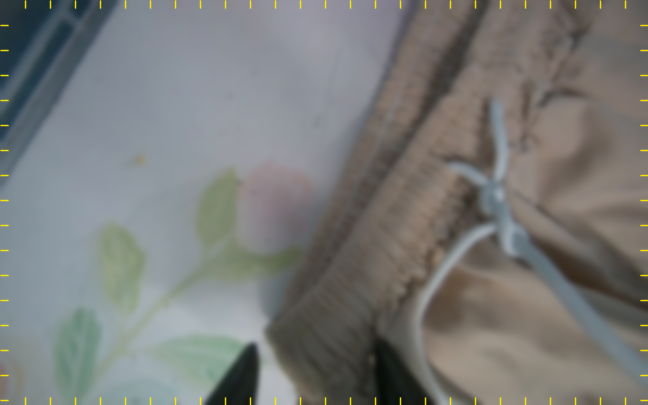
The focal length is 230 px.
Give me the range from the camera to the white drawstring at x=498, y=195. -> 9.5 centimetres.
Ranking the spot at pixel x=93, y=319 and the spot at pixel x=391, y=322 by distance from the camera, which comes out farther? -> The spot at pixel x=93, y=319.
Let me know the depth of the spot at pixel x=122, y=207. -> 11.1 centimetres.
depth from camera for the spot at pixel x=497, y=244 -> 9.9 centimetres.
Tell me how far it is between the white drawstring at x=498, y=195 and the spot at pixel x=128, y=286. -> 17.5 centimetres.
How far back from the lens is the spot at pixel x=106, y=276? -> 11.2 centimetres.
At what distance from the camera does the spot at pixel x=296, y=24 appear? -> 11.4 centimetres.
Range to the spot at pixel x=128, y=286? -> 11.3 centimetres.
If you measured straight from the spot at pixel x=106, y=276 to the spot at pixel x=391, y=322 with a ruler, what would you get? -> 13.5 centimetres.
